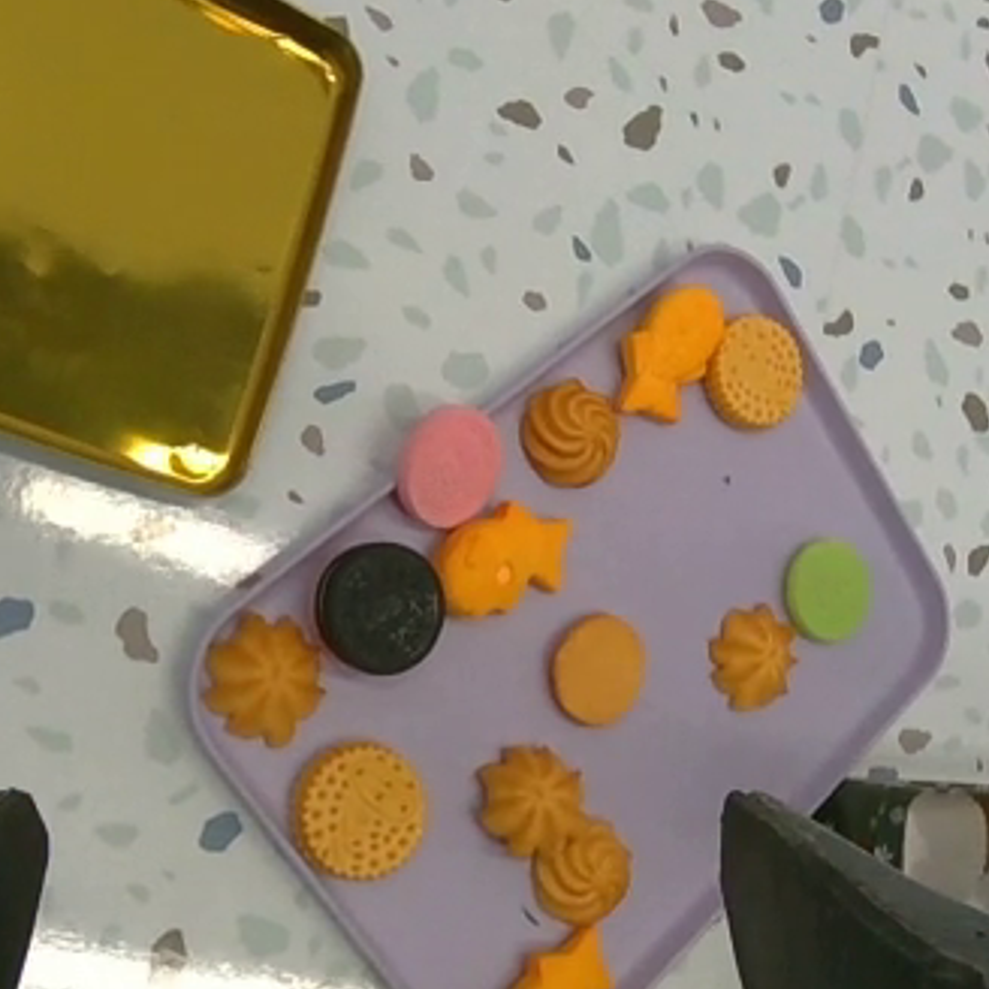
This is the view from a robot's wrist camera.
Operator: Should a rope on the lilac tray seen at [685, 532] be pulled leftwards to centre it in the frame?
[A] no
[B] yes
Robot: [B] yes
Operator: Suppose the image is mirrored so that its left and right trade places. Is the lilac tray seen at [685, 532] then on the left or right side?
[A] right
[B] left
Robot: [B] left
